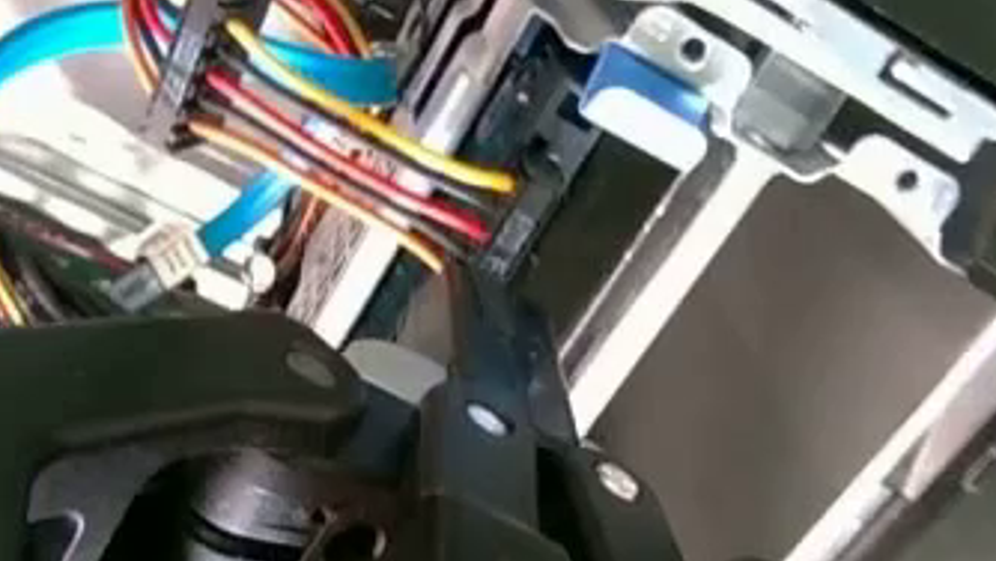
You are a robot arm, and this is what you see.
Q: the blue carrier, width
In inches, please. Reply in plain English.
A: In reality, the blue carrier is 0.4 inches wide.
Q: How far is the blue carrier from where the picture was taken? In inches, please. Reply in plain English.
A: Looking through the camera, the blue carrier is about 6.0 inches away.
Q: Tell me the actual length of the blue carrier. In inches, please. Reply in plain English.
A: Measured along its longest side, the blue carrier is about 0.7 inches.
